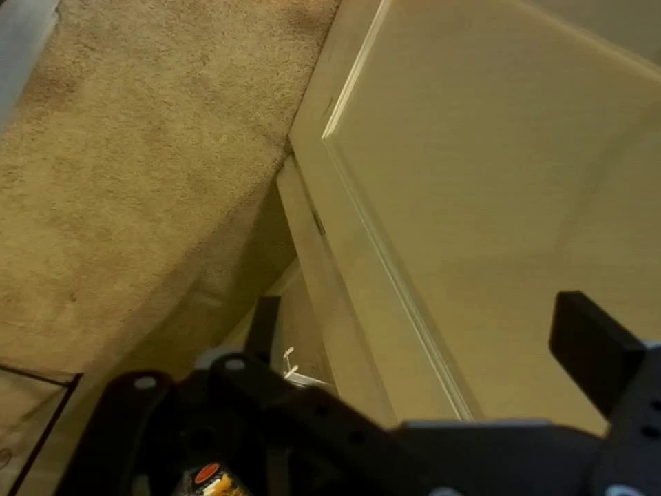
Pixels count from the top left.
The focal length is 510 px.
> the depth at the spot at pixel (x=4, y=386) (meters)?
Estimated at 1.687 m.
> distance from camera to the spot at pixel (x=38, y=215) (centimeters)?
132.3 cm or so.
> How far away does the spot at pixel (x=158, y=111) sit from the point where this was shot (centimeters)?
Its depth is about 121.4 cm.
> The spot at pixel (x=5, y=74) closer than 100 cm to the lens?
Yes
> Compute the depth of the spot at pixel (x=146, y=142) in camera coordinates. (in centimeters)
About 126.0 cm.
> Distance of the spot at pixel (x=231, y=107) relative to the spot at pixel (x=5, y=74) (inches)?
Just about 24.1 in.
